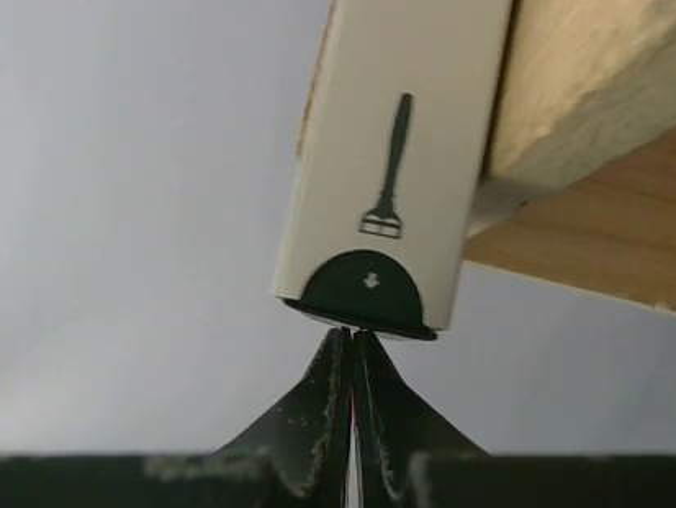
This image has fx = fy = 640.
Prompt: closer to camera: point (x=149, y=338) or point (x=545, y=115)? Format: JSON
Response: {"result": "point (x=545, y=115)"}

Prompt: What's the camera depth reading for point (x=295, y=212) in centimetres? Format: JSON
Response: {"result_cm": 12.0}

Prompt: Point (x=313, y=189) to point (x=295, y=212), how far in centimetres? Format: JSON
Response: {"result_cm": 0.5}

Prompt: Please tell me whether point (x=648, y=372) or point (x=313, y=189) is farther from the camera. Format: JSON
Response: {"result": "point (x=648, y=372)"}

